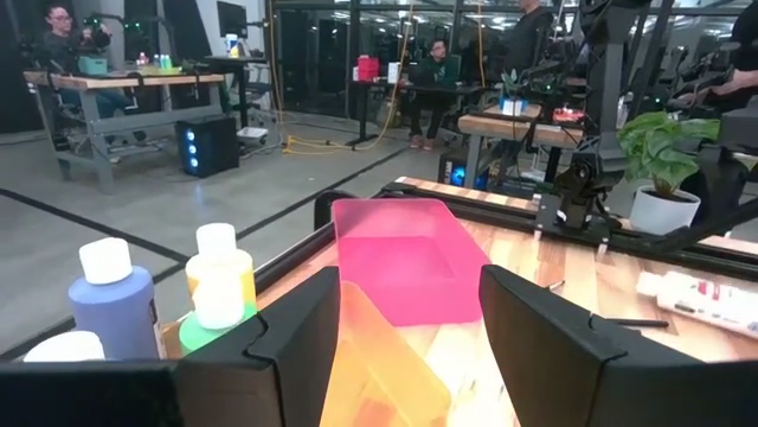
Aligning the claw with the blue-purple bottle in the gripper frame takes eight inches left and three inches down.
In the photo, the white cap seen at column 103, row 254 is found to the left of the gripper.
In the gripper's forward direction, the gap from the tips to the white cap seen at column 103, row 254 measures five inches.
